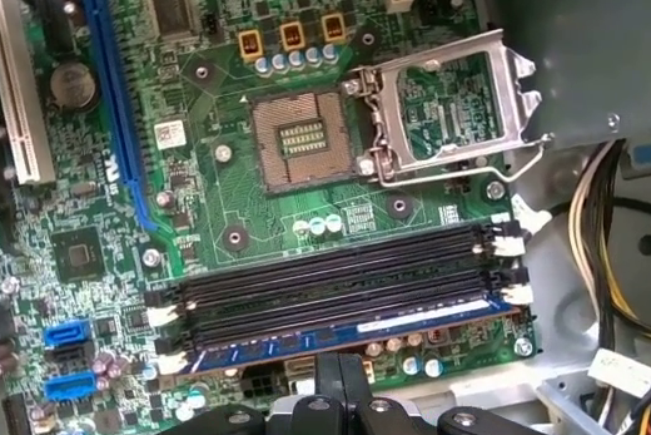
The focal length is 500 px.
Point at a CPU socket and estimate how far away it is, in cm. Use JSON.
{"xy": [302, 141], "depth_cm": 22.0}
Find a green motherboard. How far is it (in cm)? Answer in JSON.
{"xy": [215, 178], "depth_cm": 22.2}
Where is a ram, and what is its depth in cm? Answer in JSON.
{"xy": [339, 335], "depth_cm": 20.3}
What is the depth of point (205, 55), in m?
0.220
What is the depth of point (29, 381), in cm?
22.8
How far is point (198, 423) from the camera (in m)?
0.104
